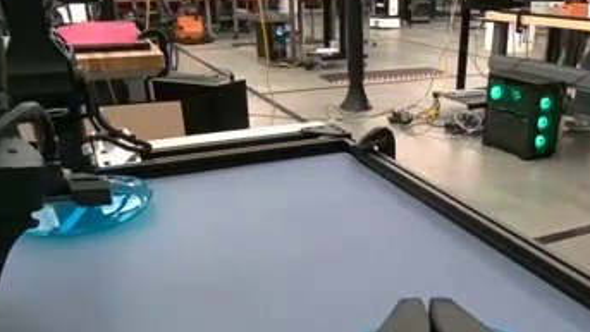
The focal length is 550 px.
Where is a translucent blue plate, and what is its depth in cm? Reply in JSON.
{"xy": [69, 219], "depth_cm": 58.8}
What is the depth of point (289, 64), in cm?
531.5
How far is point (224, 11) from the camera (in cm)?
506.1
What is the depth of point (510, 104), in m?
3.86
